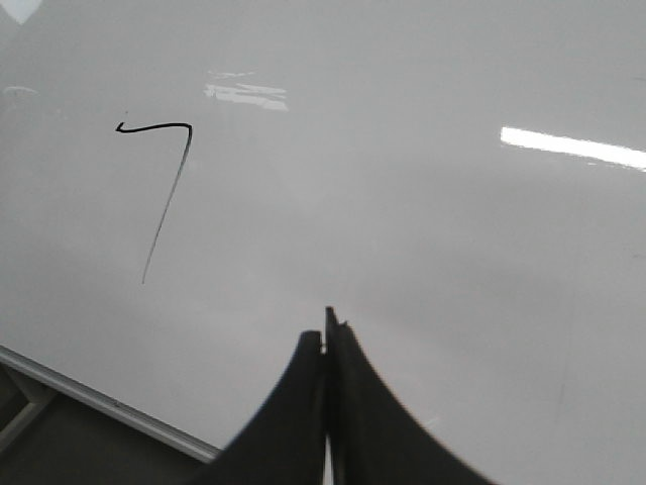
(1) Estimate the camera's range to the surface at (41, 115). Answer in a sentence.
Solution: The range from the camera to the surface at (41, 115) is 47.8 cm.
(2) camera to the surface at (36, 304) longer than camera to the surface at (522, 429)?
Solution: yes
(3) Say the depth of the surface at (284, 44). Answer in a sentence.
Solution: Measured from the camera, the surface at (284, 44) is 37.2 cm away.
